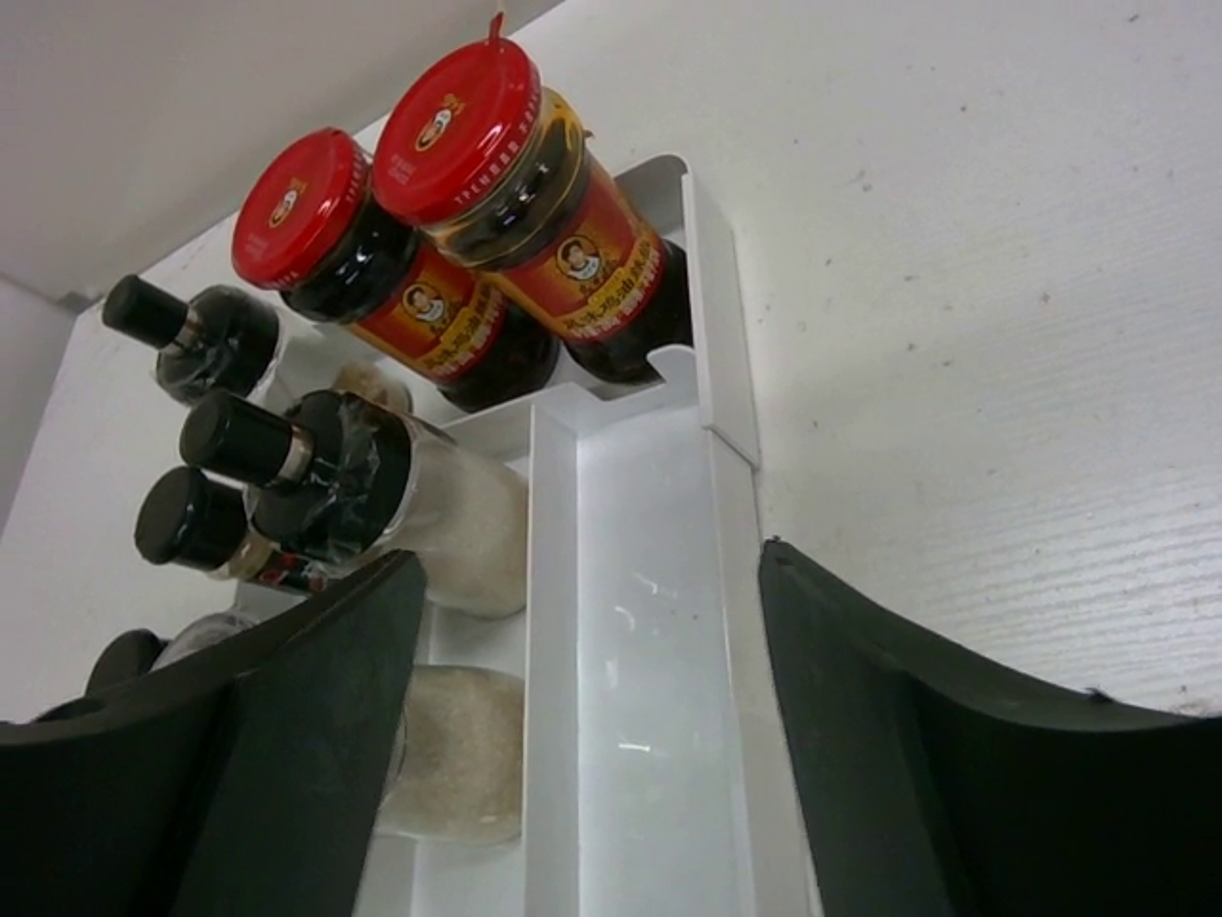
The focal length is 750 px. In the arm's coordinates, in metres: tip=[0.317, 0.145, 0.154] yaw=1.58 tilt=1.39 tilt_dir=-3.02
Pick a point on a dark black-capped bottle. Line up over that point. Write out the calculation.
Dark black-capped bottle: at (226, 342)
Spot straight below the gripper: (816, 678)
Gap right in the picture ≈ -0.205 m
Gap up in the picture ≈ 0.149 m
Picture right, in the arm's axes = (cos(yaw), sin(yaw)) = (cos(1.58), sin(1.58)) = (-0.009, 1.000)
Picture up, in the arm's axes = (-sin(yaw), cos(yaw)) = (-1.000, -0.009)
Move = gap right · picture right + gap up · picture up = -0.205 · (-0.009, 1.000) + 0.149 · (-1.000, -0.009) = (-0.147, -0.206) m
New position = tip + move = (0.317, 0.145) + (-0.147, -0.206) = (0.170, -0.061) m
Length of the move = √((-0.147)² + (-0.206)²) = 0.253 m
Lined up already (within 0.02 m)? 0.253 ≥ 0.02, so no
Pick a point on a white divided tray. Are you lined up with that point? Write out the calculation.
White divided tray: at (659, 788)
Spot straight below the gripper: (816, 678)
Gap right in the picture ≈ -0.060 m
Gap up in the picture ≈ -0.030 m
Picture right, in the arm's axes = (cos(yaw), sin(yaw)) = (cos(1.58), sin(1.58)) = (-0.009, 1.000)
Picture up, in the arm's axes = (-sin(yaw), cos(yaw)) = (-1.000, -0.009)
Move = gap right · picture right + gap up · picture up = -0.060 · (-0.009, 1.000) + (-0.030) · (-1.000, -0.009) = (0.031, -0.060) m
New position = tip + move = (0.317, 0.145) + (0.031, -0.060) = (0.348, 0.085) m
Length of the move = √(0.031² + (-0.060)²) = 0.068 m
Lined up (within 0.02 m)? 0.068 ≥ 0.02, so no
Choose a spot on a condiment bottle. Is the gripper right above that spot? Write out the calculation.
Condiment bottle: at (485, 163)
Spot straight below the gripper: (816, 678)
Gap right in the picture ≈ -0.033 m
Gap up in the picture ≈ 0.128 m
Picture right, in the arm's axes = (cos(yaw), sin(yaw)) = (cos(1.58), sin(1.58)) = (-0.009, 1.000)
Picture up, in the arm's axes = (-sin(yaw), cos(yaw)) = (-1.000, -0.009)
Move = gap right · picture right + gap up · picture up = -0.033 · (-0.009, 1.000) + 0.128 · (-1.000, -0.009) = (-0.128, -0.034) m
New position = tip + move = (0.317, 0.145) + (-0.128, -0.034) = (0.189, 0.111) m
Length of the move = √((-0.128)² + (-0.034)²) = 0.132 m
Lined up (within 0.02 m)? 0.132 ≥ 0.02, so no
